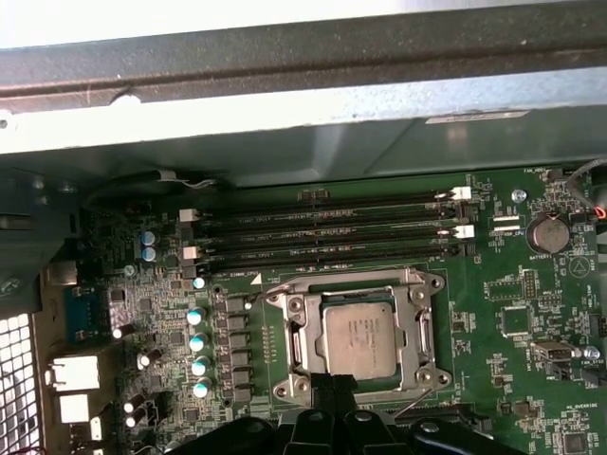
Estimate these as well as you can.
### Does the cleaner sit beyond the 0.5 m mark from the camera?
No cleaner in view

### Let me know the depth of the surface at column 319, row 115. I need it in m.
0.068

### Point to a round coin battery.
column 544, row 233

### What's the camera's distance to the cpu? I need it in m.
0.209

